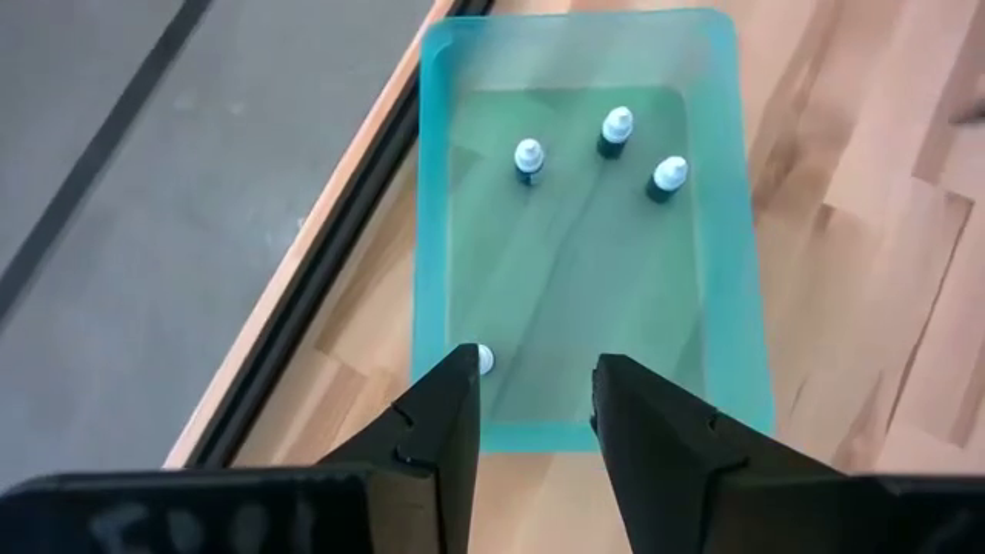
Up/down (gripper camera) from the gripper axis to the bottle at (617, 123): Up
side offset from the gripper to the bottle at (617, 123): Right 2.5 inches
gripper advance to level with the translucent teal plastic tray at (573, 271): 8.8 inches
the translucent teal plastic tray at (573, 271) left-right relation to gripper: Right
tool tip to the bottle at (617, 123) along axis: 9.0 inches
